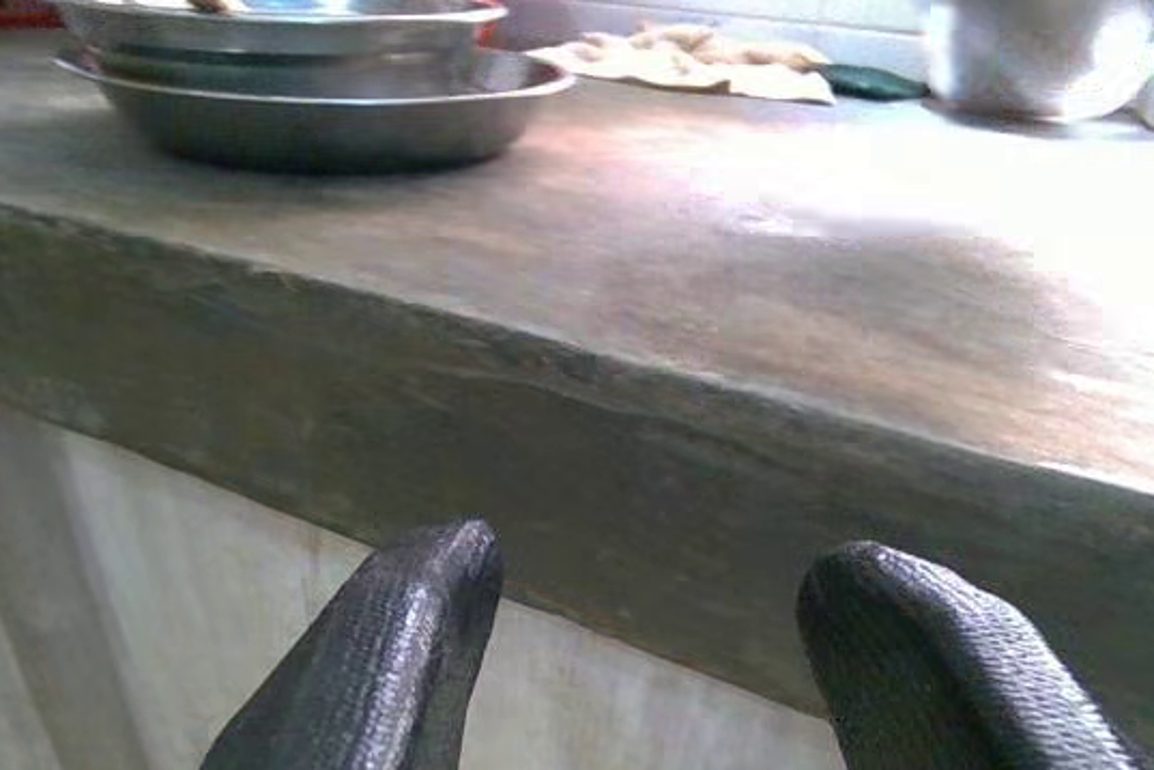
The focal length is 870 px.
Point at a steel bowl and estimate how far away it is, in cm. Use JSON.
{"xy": [465, 123], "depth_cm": 29.2}
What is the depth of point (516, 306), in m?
0.202
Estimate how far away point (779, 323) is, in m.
0.204
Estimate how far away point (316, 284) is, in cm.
21.0
